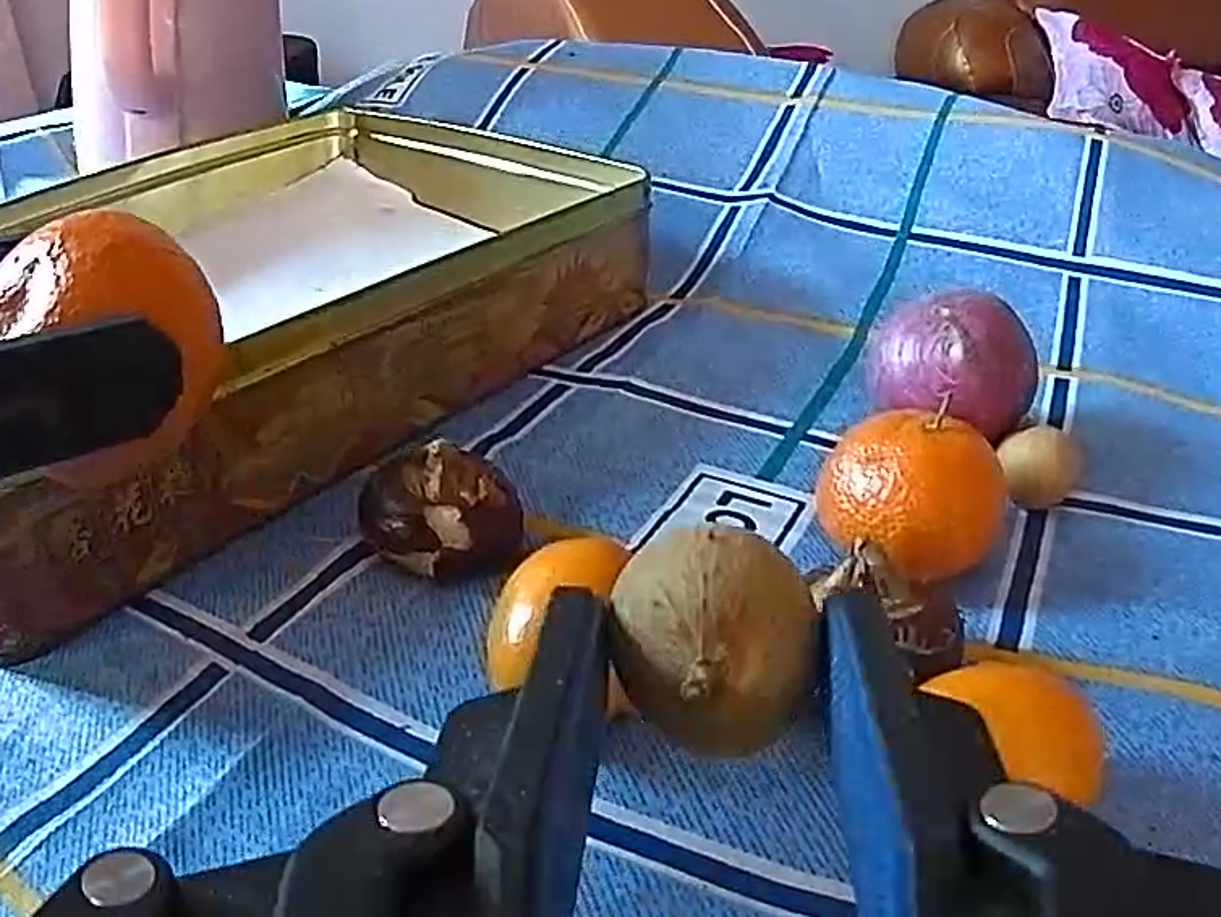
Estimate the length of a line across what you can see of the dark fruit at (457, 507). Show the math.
Physical size ≈ 3.5 cm
Opposite edges: (389, 565), (501, 471)
Apparent size = sqrt((501 - 389)^2 + (565 - 471)^2) = 146 px
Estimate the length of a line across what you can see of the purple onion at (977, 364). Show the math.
Physical size ≈ 5.0 cm
Opposite edges: (875, 335), (1038, 382)
Apparent size = sqrt((1038 - 875)^2 + (382 - 335)^2) = 170 px
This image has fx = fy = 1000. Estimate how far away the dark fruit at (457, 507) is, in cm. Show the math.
Depth = focal length * physical size / apparent size = 1000 * 3.5 / 146 = 24.0 cm
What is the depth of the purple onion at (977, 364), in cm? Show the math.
Depth = focal length * physical size / apparent size = 1000 * 5.0 / 170 = 29.4 cm
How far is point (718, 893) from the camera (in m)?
0.156
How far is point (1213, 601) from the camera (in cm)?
23.2
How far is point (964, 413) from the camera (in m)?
0.270
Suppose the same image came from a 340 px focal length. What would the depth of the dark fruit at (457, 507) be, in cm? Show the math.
Depth = focal length * physical size / apparent size = 340 * 3.5 / 146 = 8.2 cm
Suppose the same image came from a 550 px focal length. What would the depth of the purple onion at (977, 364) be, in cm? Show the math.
Depth = focal length * physical size / apparent size = 550 * 5.0 / 170 = 16.2 cm
